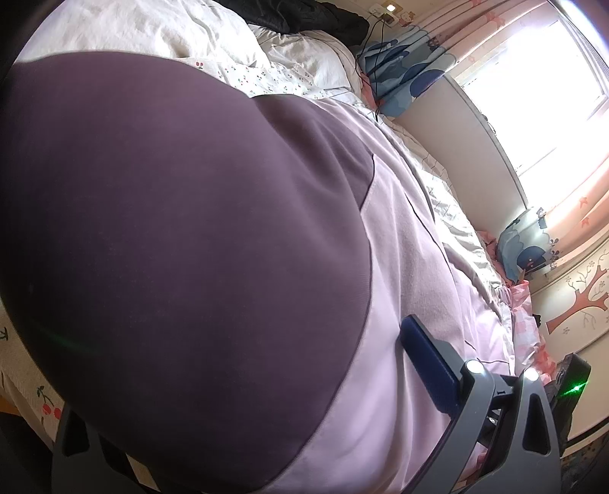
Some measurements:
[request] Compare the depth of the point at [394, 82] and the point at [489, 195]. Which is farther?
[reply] point at [489, 195]
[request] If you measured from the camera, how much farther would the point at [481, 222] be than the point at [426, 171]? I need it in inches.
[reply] 10.3
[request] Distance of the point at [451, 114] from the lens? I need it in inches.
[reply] 30.0
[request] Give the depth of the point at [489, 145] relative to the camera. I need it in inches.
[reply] 30.4
